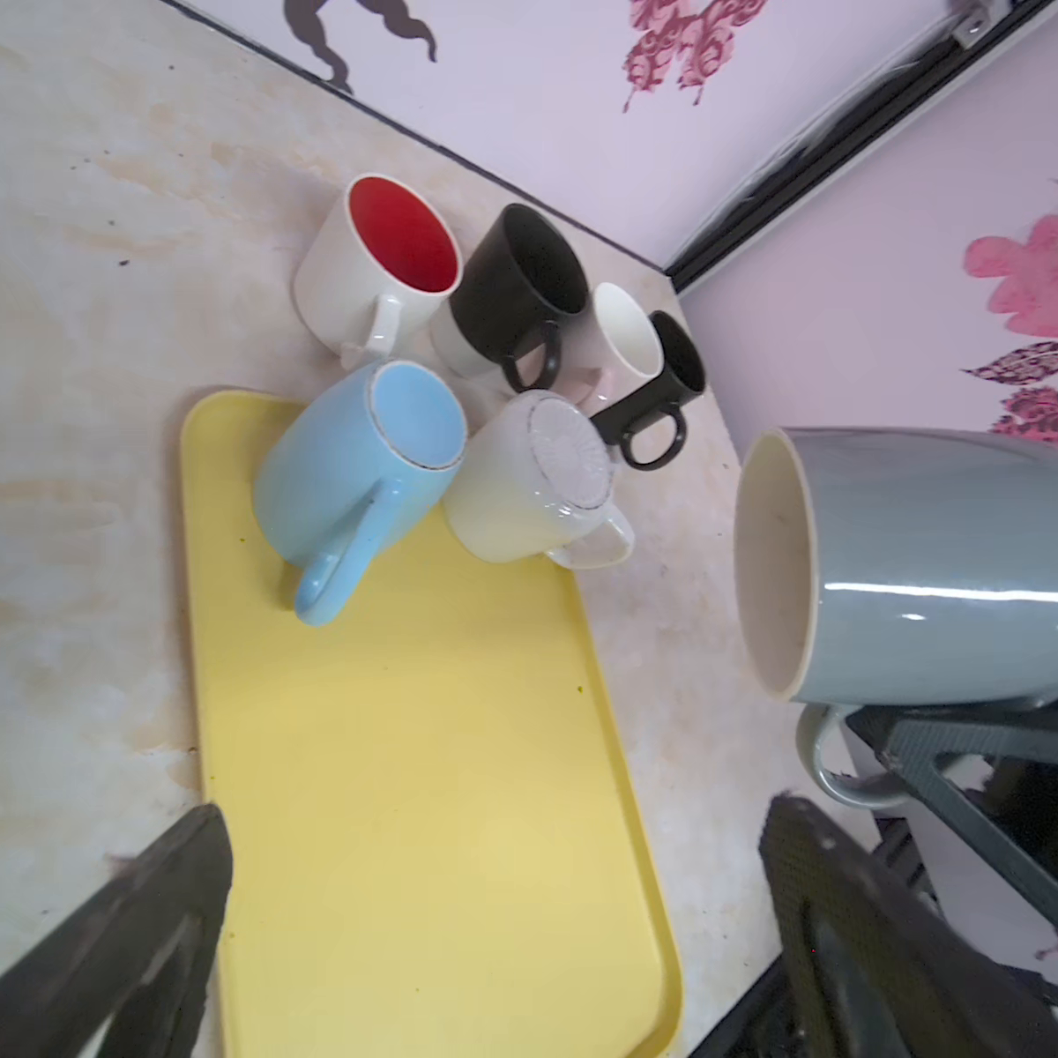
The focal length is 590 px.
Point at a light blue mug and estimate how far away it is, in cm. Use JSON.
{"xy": [355, 469], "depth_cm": 26.8}
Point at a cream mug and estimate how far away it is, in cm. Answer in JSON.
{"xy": [540, 487], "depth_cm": 34.2}
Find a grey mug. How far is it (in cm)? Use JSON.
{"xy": [968, 566], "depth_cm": 15.0}
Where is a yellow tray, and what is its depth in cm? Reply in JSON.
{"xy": [417, 778], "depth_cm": 32.0}
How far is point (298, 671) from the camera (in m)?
0.301
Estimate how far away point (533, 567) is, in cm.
44.0
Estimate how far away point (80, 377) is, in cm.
28.9
